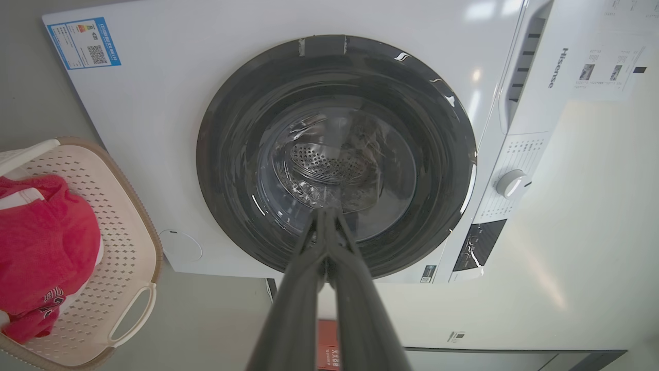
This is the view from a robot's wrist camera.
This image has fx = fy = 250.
**How far off is point <570, 257> from whoever took this picture? Use a full sentence.**
Seen from the camera, point <570, 257> lies at a depth of 90.1 centimeters.

**How much extra distance from the camera does point <154, 331> have compared with point <139, 274>? Use a full sentence.**
In this image, point <154, 331> is behind point <139, 274> by roughly 16.9 centimeters.

**Can you tell if point <281, 136> is more than 110 centimeters away from the camera? Answer yes or no.**
No.

**Compute the depth of point <464, 87> in camera coordinates. Use a full sentence.**
The camera is separated from point <464, 87> by 36.0 centimeters.

**depth of point <339, 135>
Use a full sentence.**
The picture puts point <339, 135> at a depth of 44.8 centimeters.

**distance from camera to point <372, 107>? Use a full sentence.**
Point <372, 107> has a depth from the camera of 38.2 centimeters.

